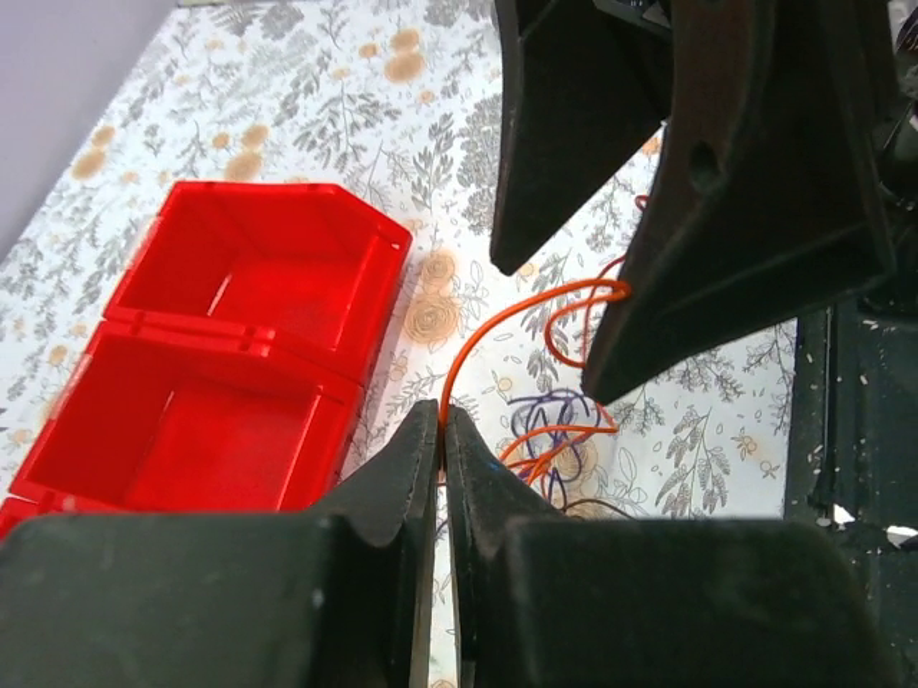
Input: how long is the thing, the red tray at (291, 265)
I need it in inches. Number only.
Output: 7.3
